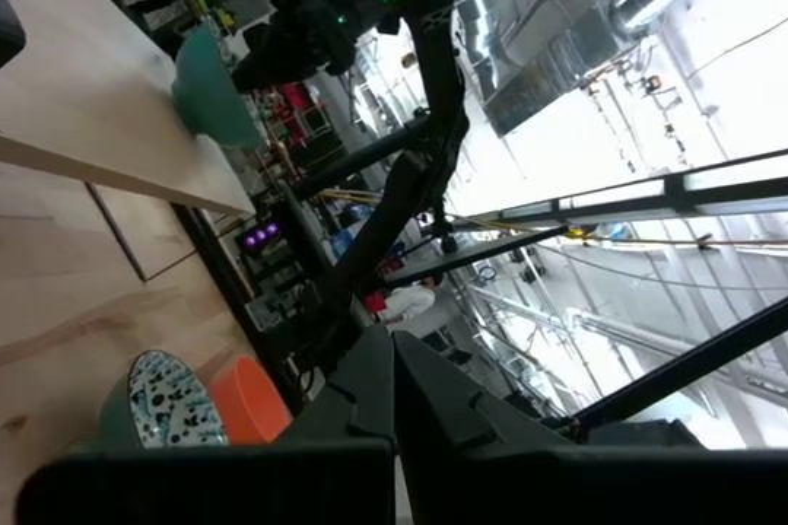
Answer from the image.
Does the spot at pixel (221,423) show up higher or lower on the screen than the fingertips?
Lower
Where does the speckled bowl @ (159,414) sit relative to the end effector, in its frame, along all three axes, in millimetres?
Left by 169mm, then down by 189mm, then forward by 222mm
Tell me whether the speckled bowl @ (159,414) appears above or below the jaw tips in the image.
Below
